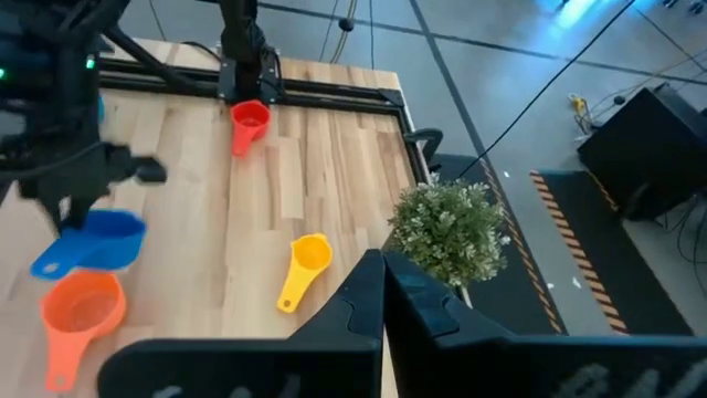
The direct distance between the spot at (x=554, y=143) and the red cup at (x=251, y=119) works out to 2.49 metres.
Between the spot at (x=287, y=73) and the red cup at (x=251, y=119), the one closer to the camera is the red cup at (x=251, y=119).
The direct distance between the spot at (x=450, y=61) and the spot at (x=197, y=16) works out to 1.92 metres.
